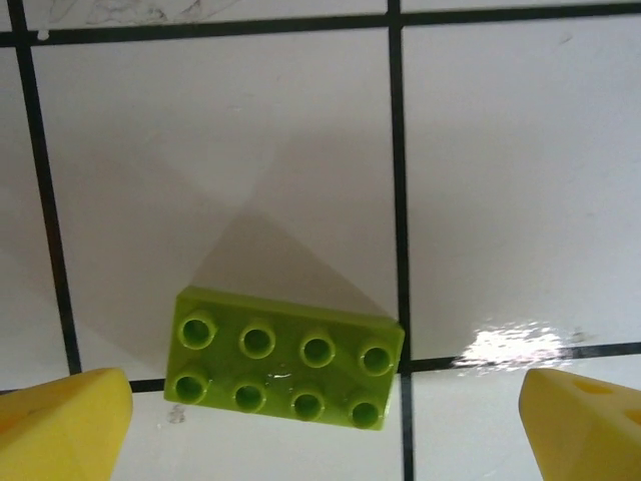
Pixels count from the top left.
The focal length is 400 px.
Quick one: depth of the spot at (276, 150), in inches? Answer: 4.4 inches
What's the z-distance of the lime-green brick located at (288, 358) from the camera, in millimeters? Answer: 108 millimeters
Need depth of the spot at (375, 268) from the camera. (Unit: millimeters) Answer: 116 millimeters
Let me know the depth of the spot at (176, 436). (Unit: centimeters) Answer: 12.2 centimeters
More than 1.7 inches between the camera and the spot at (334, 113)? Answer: yes
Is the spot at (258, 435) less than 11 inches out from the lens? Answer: yes
